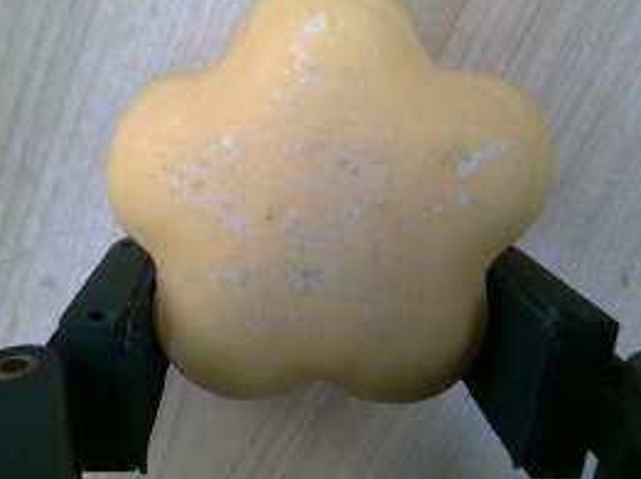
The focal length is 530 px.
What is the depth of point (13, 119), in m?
0.109
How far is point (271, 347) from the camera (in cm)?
7.7
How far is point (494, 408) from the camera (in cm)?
8.1
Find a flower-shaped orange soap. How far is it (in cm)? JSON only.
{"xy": [330, 173], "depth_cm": 7.0}
